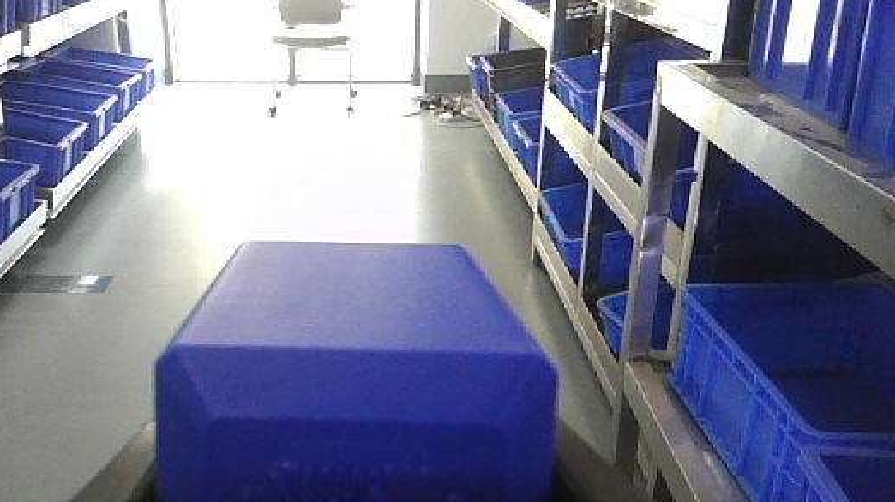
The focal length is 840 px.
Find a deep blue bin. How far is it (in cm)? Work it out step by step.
Position in the image: (336, 374)
Edge pixels: (158, 434), (554, 434)
Size in pixels = 554 - 158 = 396 px
Actual size ≈ 4.5 cm
Depth = focal length · actual size / size in pixels = 840 · 4.5 / 396 = 9.5 cm
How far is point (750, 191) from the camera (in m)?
1.38
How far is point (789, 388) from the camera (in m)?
1.33
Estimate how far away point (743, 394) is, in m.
1.13
